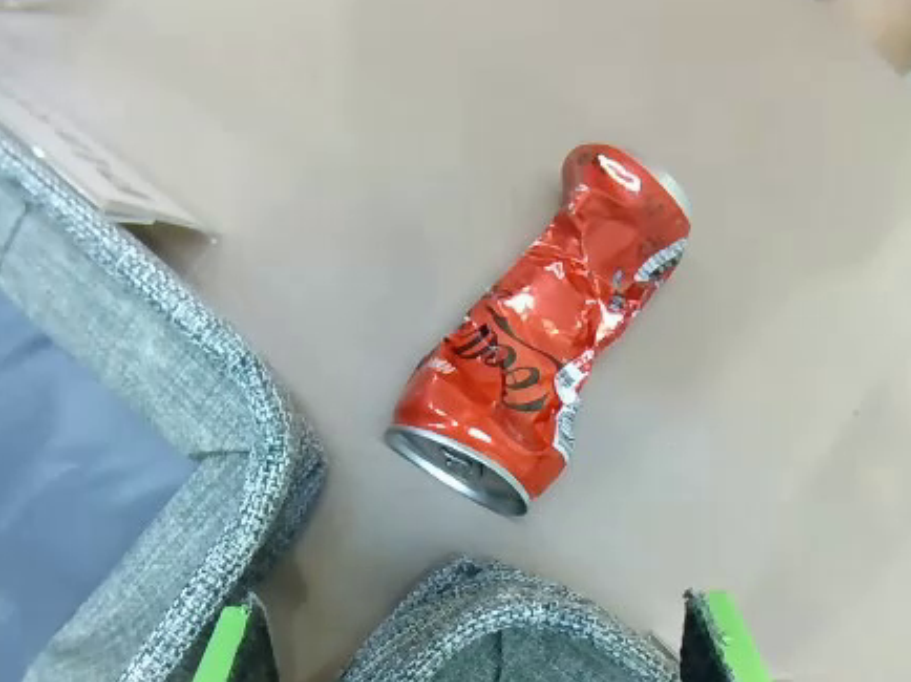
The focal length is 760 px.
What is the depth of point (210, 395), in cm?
21.9
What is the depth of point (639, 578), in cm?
26.7
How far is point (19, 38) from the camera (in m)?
0.258
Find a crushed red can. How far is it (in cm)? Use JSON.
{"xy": [488, 410], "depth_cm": 22.6}
